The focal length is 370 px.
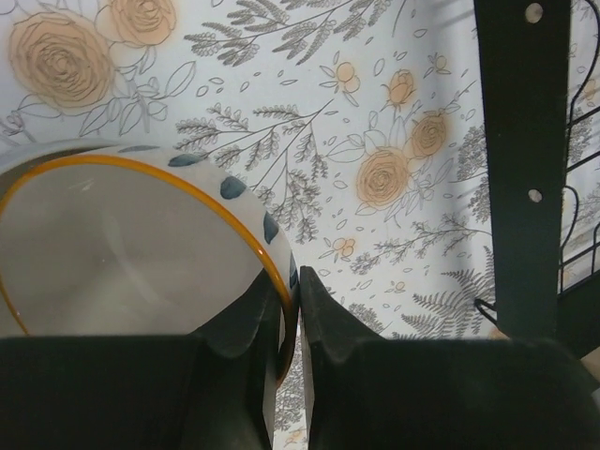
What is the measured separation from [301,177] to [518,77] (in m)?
0.122

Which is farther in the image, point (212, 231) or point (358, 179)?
point (358, 179)

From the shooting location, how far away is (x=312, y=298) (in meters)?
0.104

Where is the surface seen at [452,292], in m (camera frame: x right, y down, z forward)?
(0.135, 0.054, 0.309)

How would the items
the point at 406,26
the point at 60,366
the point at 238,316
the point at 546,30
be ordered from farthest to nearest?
the point at 406,26 → the point at 546,30 → the point at 238,316 → the point at 60,366

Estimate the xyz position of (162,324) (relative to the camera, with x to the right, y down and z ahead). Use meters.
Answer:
(-0.057, 0.042, 0.160)

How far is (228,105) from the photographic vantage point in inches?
7.38

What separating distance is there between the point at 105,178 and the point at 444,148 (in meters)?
0.208

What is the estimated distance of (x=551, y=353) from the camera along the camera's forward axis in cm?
3.3

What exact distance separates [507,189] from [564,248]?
0.176 meters

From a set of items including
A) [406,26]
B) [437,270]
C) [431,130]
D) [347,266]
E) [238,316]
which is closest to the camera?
[238,316]

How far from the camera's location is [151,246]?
0.475ft

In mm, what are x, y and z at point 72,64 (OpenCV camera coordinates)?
(-96, -72, 158)

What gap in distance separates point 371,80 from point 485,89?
62mm

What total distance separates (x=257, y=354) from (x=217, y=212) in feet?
0.148

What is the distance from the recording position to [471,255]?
0.979 ft

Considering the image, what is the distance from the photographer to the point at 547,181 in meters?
0.196

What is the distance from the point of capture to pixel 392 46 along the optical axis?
20.4 cm

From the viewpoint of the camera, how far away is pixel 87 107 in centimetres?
16.7

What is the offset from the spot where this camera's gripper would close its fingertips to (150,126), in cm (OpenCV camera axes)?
(-6.8, -6.8, 3.0)

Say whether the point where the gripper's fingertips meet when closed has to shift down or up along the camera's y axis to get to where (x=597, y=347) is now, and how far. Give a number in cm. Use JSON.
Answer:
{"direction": "down", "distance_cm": 7.5}

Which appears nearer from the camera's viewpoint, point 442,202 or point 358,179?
point 358,179

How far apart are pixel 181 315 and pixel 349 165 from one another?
5.15 inches

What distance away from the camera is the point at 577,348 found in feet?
0.932

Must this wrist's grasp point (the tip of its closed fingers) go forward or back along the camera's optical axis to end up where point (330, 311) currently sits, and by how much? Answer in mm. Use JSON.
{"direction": "back", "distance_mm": 55}

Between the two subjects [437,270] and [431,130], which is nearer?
[431,130]

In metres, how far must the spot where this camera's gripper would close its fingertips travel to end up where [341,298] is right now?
0.129
